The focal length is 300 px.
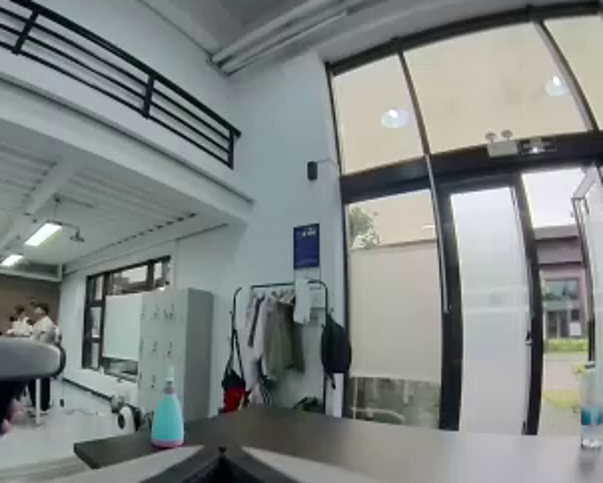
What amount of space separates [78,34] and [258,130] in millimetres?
2228

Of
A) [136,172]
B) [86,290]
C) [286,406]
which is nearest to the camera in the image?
[136,172]

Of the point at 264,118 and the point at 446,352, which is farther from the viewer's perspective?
the point at 264,118

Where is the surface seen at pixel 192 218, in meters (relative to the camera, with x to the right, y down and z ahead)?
(-1.389, -0.328, 3.780)

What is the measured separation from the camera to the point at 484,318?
8.068 feet

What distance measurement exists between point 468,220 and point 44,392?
17.411 feet

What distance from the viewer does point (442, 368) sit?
246.8 cm

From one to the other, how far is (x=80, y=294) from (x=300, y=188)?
486.1 cm

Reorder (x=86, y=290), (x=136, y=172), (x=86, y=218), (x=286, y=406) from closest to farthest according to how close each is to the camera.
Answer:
(x=136, y=172) < (x=286, y=406) < (x=86, y=218) < (x=86, y=290)

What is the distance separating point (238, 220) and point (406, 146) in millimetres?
1927

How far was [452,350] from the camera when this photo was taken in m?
2.48

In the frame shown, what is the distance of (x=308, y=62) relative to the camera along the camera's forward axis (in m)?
3.68

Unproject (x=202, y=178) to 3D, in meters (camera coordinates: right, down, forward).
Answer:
(-0.937, -0.637, 2.863)

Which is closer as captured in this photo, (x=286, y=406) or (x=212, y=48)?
(x=286, y=406)

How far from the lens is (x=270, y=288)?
9.404ft

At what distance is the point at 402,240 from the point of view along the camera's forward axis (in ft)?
9.75

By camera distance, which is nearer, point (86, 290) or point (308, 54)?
point (308, 54)

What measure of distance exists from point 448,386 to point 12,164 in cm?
446.2

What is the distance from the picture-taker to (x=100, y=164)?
200.8cm

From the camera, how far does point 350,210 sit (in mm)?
3280

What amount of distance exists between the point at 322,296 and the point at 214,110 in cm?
265.8

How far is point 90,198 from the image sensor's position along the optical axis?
2.98m

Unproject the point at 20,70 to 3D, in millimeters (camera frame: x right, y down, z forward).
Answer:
(-1686, -1222, 1350)
